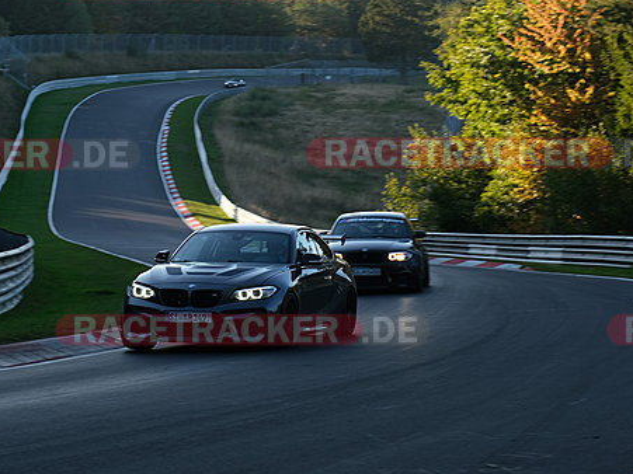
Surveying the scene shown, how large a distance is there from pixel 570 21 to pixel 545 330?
3010 cm

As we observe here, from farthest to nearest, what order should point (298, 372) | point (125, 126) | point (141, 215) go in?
1. point (125, 126)
2. point (141, 215)
3. point (298, 372)

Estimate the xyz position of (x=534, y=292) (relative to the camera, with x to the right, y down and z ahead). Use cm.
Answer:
(422, 107, 2202)

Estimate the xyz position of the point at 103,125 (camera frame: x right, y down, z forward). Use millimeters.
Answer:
(-12758, -6669, 65381)

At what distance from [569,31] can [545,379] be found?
112 ft

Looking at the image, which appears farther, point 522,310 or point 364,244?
point 364,244

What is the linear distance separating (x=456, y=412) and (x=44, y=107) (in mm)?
63635

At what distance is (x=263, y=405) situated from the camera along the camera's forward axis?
9.05 m

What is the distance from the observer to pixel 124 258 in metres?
28.6

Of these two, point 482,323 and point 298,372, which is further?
point 482,323

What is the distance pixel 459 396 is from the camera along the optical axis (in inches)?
384

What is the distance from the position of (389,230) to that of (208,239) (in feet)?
29.8

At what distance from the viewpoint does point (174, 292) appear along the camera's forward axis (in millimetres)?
12408

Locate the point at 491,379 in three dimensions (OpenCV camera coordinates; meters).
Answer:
(1.66, 1.35, 10.75)

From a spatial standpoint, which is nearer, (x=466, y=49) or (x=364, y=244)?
(x=364, y=244)

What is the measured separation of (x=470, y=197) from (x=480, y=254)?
626cm

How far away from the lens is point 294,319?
13.1 m

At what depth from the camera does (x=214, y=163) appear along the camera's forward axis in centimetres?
5830

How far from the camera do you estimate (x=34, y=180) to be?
2008 inches

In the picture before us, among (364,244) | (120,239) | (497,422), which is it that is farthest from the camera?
(120,239)

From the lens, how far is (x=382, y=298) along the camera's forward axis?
21284 millimetres

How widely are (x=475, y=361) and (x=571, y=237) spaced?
2376 cm

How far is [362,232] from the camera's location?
75.0 feet
